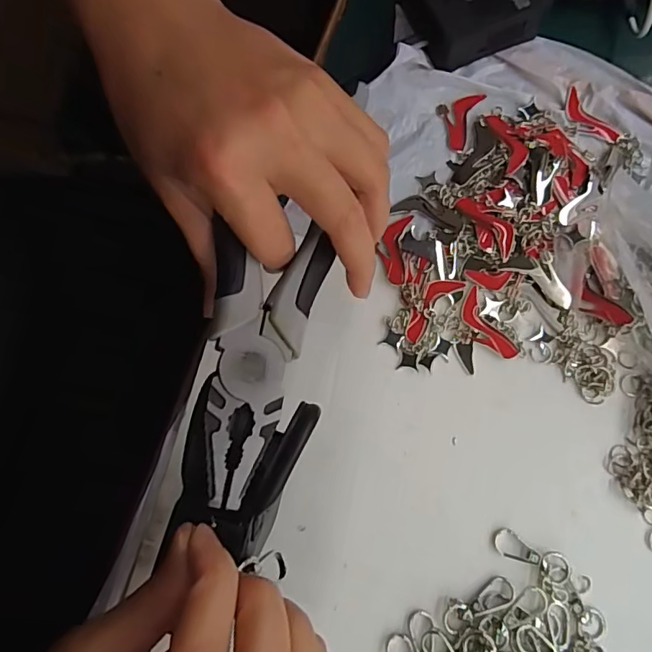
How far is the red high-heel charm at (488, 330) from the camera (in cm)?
29.3
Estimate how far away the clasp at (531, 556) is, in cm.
26.4
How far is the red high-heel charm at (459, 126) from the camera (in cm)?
33.1
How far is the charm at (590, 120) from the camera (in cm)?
32.9
